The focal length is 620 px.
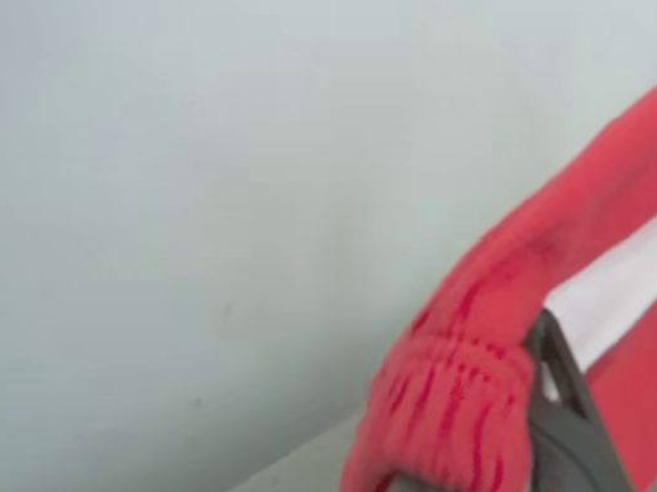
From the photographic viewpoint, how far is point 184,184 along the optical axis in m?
0.426

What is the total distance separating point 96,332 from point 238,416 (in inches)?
6.91

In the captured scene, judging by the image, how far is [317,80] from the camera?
1.403 feet

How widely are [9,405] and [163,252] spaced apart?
13.7 cm

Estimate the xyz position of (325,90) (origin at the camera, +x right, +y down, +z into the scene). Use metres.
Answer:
(-0.002, -0.107, 0.437)

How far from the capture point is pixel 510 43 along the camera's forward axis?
1.645 feet

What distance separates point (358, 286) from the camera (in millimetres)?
577

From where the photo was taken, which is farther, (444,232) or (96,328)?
(444,232)

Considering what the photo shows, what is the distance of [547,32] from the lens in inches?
20.38

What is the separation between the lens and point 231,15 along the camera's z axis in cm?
37.5

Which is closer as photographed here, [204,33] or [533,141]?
[204,33]

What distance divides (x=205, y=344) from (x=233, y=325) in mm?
24

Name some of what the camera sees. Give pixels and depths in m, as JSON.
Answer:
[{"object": "pale wall", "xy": [65, 111], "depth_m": 0.365}]

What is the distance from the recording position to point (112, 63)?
361 mm

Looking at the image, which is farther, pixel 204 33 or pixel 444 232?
pixel 444 232

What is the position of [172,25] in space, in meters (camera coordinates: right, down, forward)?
(-0.083, -0.120, 0.364)

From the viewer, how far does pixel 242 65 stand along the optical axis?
397 millimetres

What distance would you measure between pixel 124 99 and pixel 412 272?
0.318m
